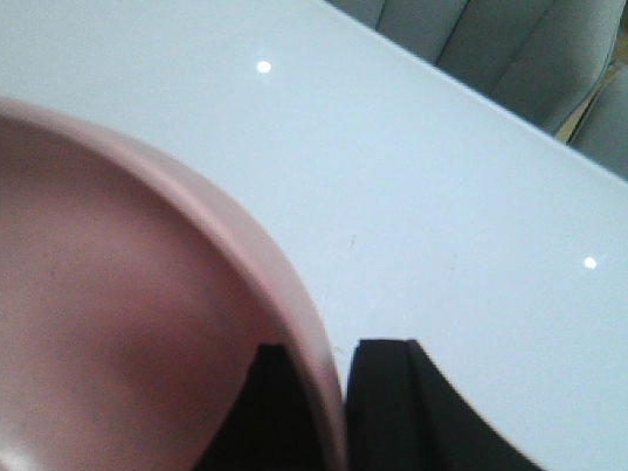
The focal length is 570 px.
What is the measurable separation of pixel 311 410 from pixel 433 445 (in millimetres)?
22

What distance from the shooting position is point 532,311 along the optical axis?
1.521ft

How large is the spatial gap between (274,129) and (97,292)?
1.352ft

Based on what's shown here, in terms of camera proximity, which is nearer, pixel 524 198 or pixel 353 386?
pixel 353 386

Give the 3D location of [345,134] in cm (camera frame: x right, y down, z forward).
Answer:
(3.1, -10.0, 56.5)

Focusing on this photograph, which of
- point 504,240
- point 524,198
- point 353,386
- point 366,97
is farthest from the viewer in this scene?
point 366,97

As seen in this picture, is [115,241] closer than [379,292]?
Yes

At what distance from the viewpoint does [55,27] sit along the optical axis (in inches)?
23.02

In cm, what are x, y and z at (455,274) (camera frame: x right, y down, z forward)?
(11.8, 3.2, 47.3)

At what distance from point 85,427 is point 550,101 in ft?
2.217

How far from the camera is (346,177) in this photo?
20.69 inches

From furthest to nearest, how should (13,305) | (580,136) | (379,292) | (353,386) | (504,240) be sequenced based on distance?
(580,136), (504,240), (379,292), (13,305), (353,386)

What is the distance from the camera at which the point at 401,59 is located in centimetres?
69.4

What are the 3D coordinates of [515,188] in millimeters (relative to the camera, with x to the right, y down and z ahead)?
(200, -46, 564)

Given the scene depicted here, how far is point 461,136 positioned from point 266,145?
216 millimetres

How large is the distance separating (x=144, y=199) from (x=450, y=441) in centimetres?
8.8

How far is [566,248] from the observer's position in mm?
521

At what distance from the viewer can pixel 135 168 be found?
0.386ft

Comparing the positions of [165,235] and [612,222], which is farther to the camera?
[612,222]

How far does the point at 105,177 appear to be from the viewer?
13.1 cm

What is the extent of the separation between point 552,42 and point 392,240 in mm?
376

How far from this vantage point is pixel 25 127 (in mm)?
113

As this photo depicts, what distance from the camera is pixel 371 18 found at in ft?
2.739
